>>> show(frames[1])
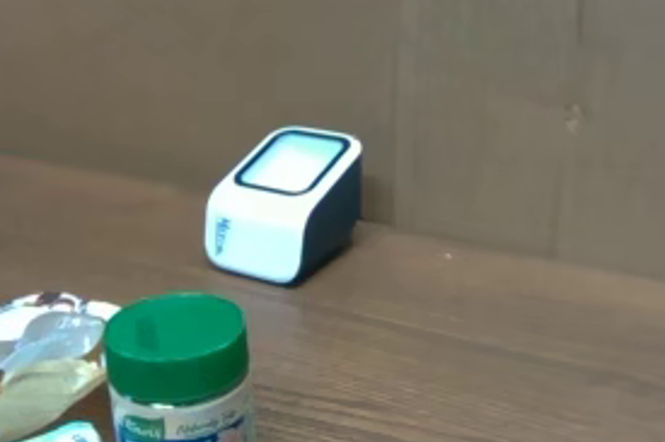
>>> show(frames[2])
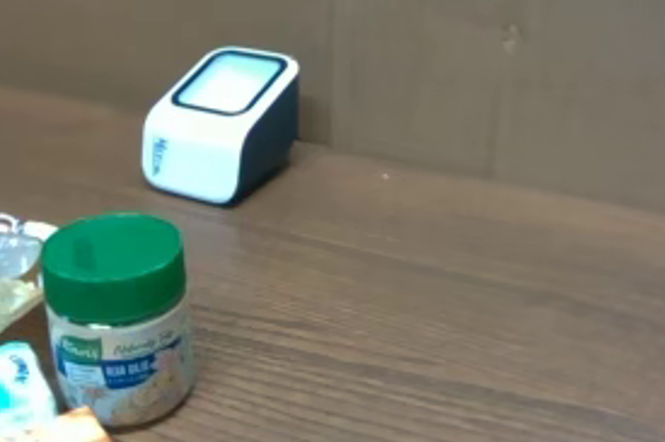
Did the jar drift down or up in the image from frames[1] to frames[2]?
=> Up.
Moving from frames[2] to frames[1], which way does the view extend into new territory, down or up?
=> Up.
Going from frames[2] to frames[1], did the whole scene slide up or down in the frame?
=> Down.
